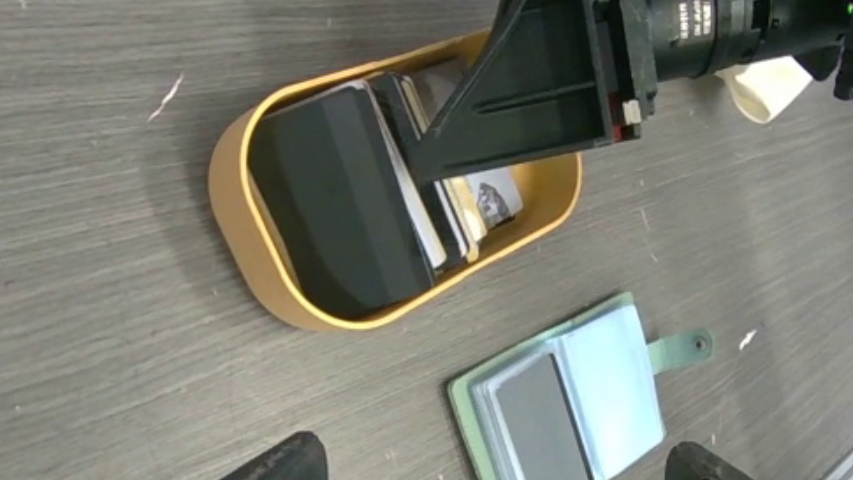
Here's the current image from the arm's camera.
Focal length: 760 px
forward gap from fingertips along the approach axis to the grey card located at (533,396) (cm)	16.7
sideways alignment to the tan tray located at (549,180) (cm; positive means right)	2.7
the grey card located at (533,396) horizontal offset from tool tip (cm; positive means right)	1.8
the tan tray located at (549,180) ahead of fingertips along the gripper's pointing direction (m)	0.253
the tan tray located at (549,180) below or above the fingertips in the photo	above
